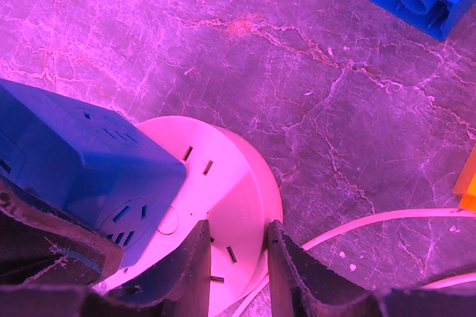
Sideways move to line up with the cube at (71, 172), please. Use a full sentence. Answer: The TCP must translate sideways to align with the cube at (71, 172), by 0.052 m left.
